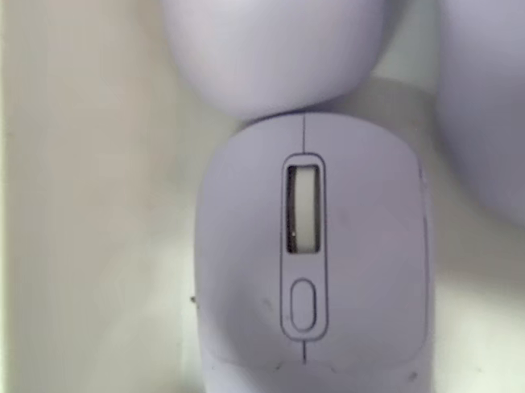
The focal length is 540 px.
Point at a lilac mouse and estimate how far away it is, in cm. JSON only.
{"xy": [314, 259], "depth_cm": 11.6}
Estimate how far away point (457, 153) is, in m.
0.132
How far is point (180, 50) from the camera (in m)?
0.130
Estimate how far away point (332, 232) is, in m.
0.117
